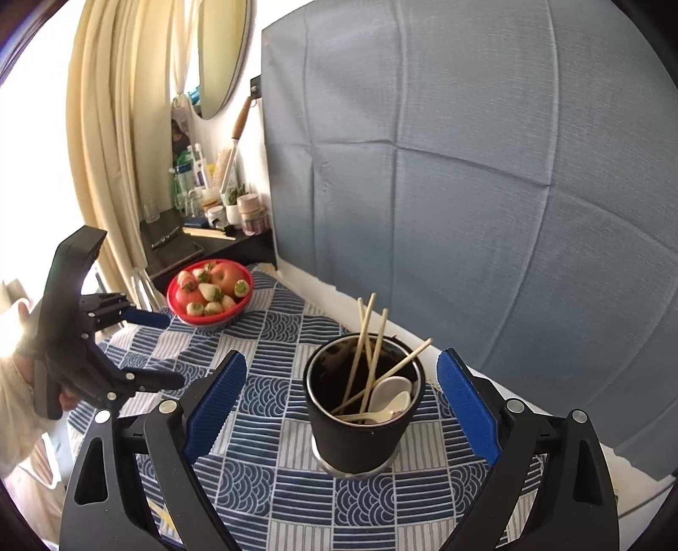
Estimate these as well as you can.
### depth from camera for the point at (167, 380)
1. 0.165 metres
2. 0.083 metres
1.

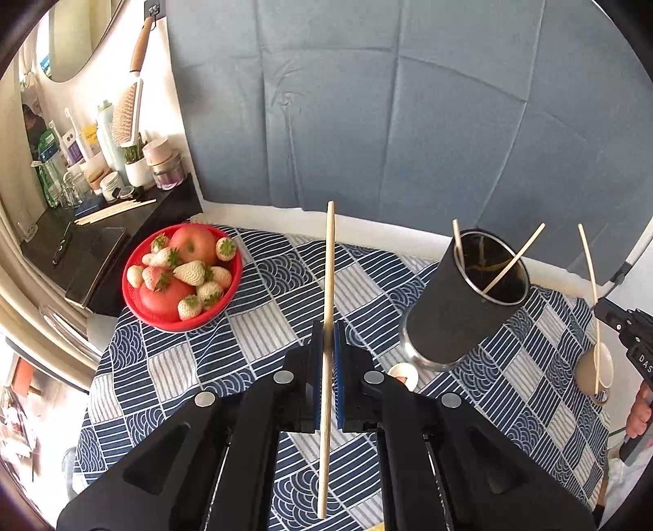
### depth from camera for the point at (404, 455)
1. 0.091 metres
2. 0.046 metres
2.

